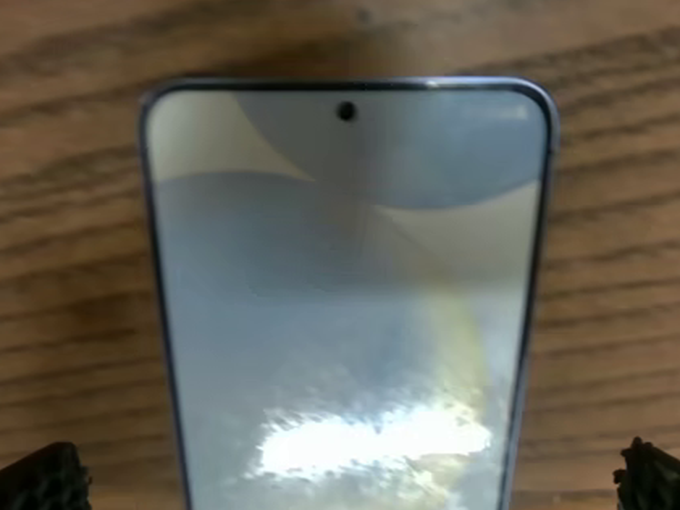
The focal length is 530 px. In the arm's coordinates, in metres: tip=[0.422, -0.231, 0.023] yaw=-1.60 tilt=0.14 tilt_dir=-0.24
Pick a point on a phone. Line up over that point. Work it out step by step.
Phone: at (346, 192)
Where the gripper would land: (334, 401)
Gap right in the image ≈ 0.002 m
Gap up in the image ≈ 0.048 m
Image right, in the arm's axes = (cos(yaw), sin(yaw)) = (cos(-1.60), sin(-1.60)) = (-0.029, -1.000)
Image up, in the arm's axes = (-sin(yaw), cos(yaw)) = (1.000, -0.029)
Move = gap right × image right + gap up × image up = 0.002 × (-0.029, -1.000) + 0.048 × (1.000, -0.029) = (0.048, -0.003) m
New position = tip + move = (0.422, -0.231) + (0.048, -0.003) = (0.470, -0.234) m
Distance to move = √(0.048² + (-0.003)²) = 0.048 m
Lined up already (within 0.02 m)? 0.048 ≥ 0.02, so no
